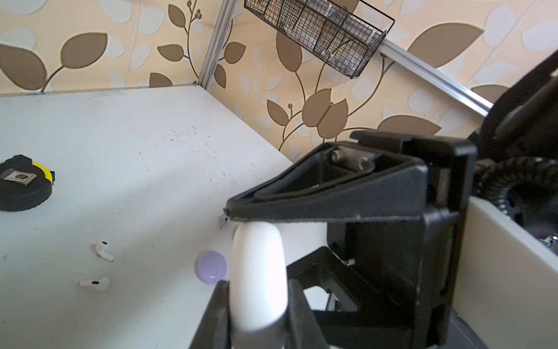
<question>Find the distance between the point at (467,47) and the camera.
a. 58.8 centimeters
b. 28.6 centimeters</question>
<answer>a. 58.8 centimeters</answer>
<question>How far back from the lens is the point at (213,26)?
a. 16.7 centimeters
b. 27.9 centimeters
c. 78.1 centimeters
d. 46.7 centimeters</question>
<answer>c. 78.1 centimeters</answer>
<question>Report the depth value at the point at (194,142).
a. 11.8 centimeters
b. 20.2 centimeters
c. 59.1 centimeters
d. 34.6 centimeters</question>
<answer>c. 59.1 centimeters</answer>
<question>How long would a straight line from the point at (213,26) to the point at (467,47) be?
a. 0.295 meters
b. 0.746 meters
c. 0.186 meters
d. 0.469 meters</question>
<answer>b. 0.746 meters</answer>
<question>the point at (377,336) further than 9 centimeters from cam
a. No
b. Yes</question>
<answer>b. Yes</answer>
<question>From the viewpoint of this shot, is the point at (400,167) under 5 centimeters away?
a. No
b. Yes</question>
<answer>a. No</answer>
